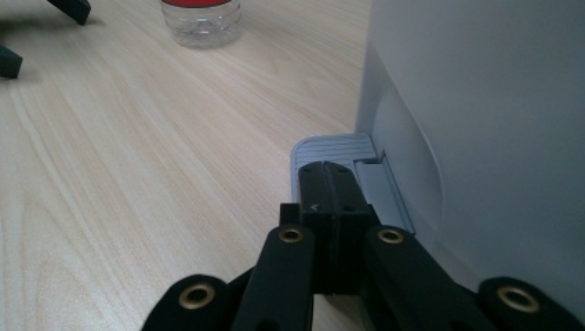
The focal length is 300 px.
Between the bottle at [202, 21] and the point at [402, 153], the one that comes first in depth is the point at [402, 153].
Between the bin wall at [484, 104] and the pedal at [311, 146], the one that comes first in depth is the bin wall.
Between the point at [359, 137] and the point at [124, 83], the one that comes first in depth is the point at [359, 137].
